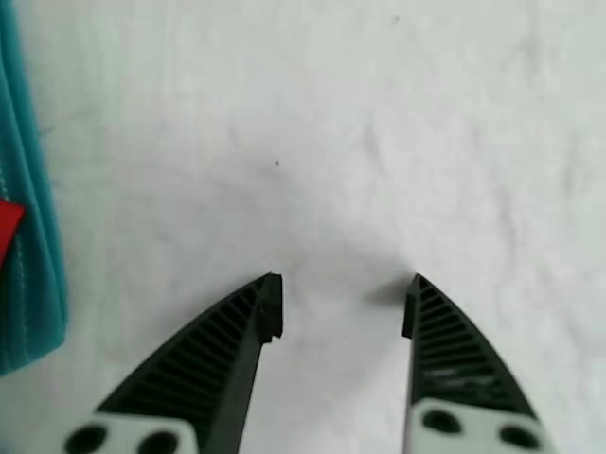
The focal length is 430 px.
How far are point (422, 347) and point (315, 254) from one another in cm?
4.7

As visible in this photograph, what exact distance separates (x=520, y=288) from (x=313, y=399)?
7.5cm

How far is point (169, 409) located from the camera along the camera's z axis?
0.083 meters

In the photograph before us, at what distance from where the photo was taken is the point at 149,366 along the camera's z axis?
0.092 metres

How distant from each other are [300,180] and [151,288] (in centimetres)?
5.9

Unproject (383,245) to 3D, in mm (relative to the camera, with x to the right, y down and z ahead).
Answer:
(25, 6, 133)

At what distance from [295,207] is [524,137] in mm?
72

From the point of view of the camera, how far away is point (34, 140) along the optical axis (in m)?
0.128

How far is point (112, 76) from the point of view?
127 millimetres

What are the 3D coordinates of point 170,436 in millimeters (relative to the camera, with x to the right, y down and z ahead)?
(-23, 36, 75)

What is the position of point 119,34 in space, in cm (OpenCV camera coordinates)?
(-5.3, -5.6, 12.6)

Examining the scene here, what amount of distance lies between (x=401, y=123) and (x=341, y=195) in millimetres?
28

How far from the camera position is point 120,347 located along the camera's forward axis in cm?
14.0

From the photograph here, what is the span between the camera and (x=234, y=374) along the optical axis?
3.74 inches

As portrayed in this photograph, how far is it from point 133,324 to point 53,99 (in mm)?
73

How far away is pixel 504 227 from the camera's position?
0.436ft

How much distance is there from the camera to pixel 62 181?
0.132m

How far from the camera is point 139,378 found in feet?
0.293
